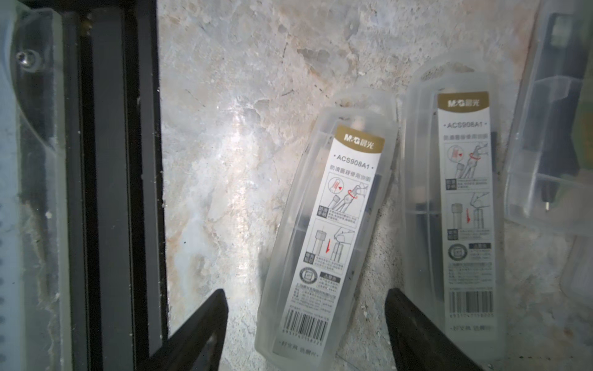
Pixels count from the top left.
Distance from the end of the fingers to the barcode label @ (305, 325), please. A rough figure will do.
From the fingertips, the distance to the barcode label @ (305, 325) comes to 2 cm.
